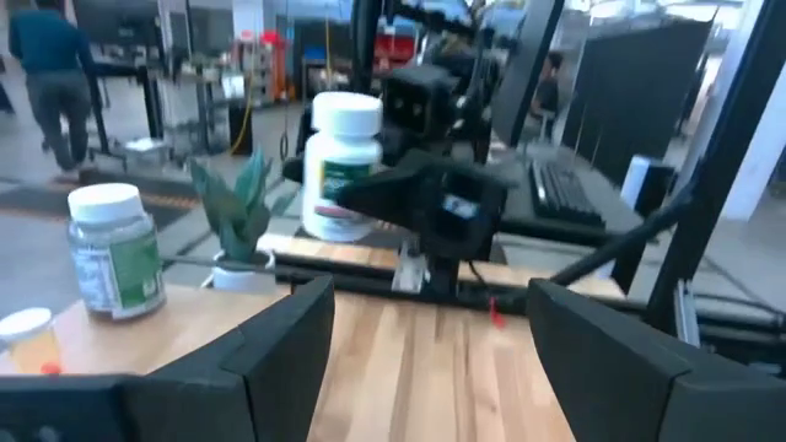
Approach-axis distance from fingertips to the cap near (102, 203), please. Give it in cm. Return JSON. -> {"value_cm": 20.5}
how far is the cap near (102, 203) off the gripper centerline, left or right, in cm? Return JSON. Use signs: + is right. -> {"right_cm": -24.7}
